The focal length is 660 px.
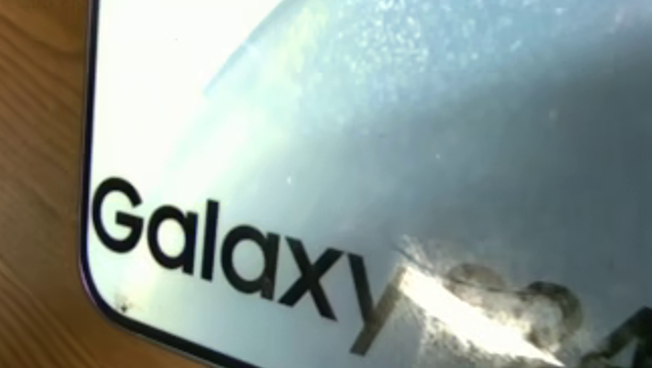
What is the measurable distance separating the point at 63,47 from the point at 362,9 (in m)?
0.337

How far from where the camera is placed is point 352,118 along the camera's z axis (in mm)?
69

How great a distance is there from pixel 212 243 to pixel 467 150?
1.27 inches

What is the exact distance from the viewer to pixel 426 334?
0.066 m

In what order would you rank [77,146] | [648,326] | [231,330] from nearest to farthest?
[648,326] < [231,330] < [77,146]

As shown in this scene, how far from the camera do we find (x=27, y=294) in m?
0.345

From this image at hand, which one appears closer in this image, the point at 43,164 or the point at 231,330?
the point at 231,330

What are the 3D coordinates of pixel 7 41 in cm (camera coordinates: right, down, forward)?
(-18.2, -8.1, 38.8)

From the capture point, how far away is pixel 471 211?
0.064 meters

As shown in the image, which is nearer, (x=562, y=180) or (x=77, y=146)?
(x=562, y=180)

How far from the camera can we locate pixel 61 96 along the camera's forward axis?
0.361 meters

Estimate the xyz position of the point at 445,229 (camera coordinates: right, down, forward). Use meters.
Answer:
(0.012, 0.005, 0.065)

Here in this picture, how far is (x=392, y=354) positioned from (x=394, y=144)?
22mm

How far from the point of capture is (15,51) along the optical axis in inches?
15.11

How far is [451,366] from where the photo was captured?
0.212 ft

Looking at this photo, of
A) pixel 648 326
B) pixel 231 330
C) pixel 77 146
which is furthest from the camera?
pixel 77 146

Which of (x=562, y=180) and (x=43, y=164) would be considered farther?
(x=43, y=164)

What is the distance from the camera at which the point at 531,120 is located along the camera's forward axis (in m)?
0.061

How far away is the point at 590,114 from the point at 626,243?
0.040ft

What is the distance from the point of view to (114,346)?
315 mm

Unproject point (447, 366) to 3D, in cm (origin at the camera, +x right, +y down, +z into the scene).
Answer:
(1.2, 1.9, 6.5)
